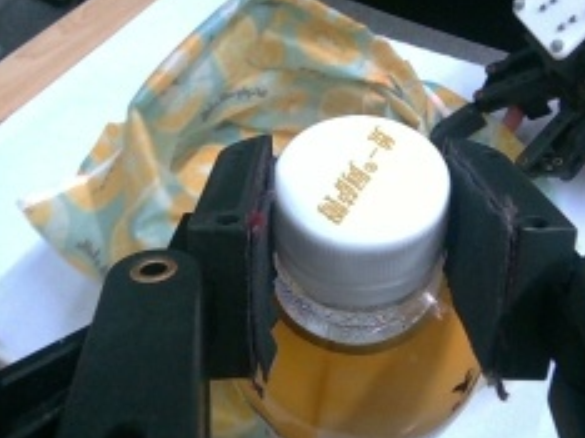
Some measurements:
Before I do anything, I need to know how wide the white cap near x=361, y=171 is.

0.028 metres.

